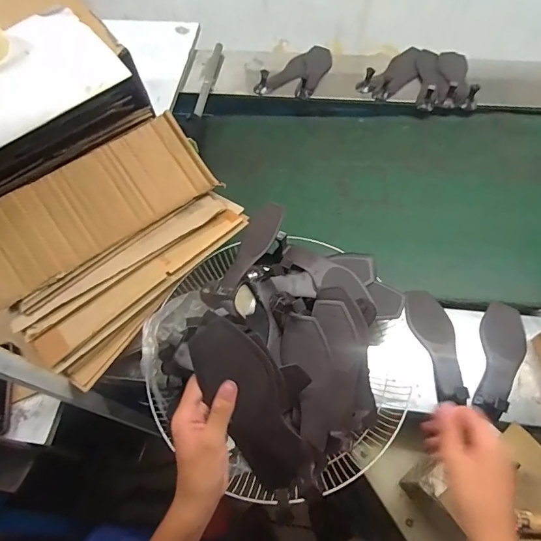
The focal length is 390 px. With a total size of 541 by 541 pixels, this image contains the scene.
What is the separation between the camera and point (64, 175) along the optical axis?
28.29 inches

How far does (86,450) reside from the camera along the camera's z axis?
113.8 cm

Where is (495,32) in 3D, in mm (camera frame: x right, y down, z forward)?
(973, -1033, 1684)

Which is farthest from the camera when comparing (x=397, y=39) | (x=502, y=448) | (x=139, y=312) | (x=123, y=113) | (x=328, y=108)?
(x=397, y=39)

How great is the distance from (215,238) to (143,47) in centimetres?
73.8

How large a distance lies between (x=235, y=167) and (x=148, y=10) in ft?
4.246

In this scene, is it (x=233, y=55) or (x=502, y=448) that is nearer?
(x=502, y=448)

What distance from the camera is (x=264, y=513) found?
4.015 feet

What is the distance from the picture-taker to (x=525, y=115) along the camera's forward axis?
40.18 inches

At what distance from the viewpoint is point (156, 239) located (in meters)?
0.734

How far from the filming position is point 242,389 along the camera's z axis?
0.422 m

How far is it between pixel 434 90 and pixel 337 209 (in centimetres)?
42.2

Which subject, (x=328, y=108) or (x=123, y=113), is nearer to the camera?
(x=123, y=113)

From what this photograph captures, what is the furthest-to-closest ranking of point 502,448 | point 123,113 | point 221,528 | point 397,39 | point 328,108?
1. point 397,39
2. point 221,528
3. point 328,108
4. point 123,113
5. point 502,448

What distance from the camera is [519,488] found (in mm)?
571

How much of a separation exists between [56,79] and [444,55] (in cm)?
98.8

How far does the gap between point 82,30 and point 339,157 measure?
61.9cm

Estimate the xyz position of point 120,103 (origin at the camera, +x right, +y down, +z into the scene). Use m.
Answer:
(-0.299, -0.332, 0.772)

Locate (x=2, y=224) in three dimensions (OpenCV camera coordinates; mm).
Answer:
(-458, -78, 664)

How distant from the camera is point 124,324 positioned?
2.174 feet

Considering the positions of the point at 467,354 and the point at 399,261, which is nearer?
the point at 467,354

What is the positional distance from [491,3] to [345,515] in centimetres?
199.3

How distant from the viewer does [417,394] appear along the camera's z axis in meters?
0.670
